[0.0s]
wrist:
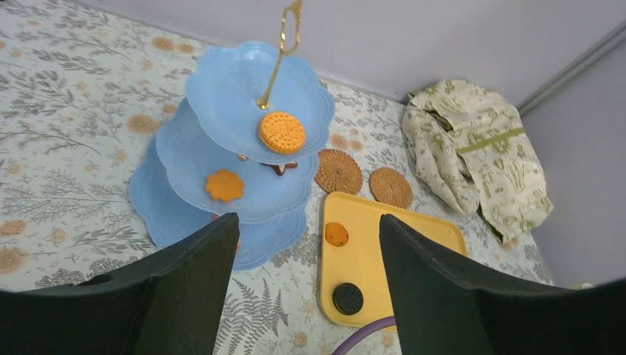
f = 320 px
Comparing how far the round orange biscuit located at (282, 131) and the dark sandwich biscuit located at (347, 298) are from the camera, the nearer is the round orange biscuit.
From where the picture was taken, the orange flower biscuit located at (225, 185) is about 36.8 centimeters away.
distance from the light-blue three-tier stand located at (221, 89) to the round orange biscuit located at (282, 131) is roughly 8.0 centimeters
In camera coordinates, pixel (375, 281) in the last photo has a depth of 51.4 centimeters.
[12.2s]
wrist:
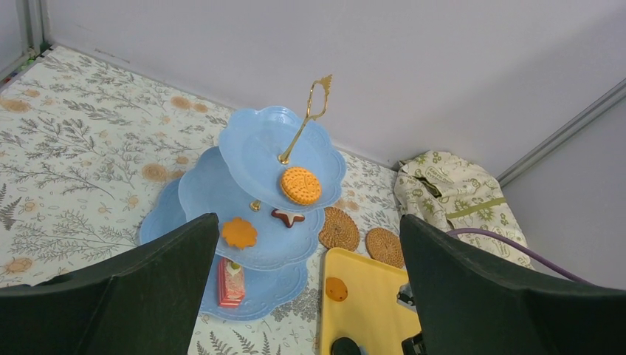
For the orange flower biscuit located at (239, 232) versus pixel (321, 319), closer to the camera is the orange flower biscuit located at (239, 232).
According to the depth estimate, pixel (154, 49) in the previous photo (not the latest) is 58.7 centimeters from the camera.
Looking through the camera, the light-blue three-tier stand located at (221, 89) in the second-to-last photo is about 32.8 centimeters away.
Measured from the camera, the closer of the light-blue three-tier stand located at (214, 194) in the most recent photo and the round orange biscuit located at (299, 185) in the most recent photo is the round orange biscuit.
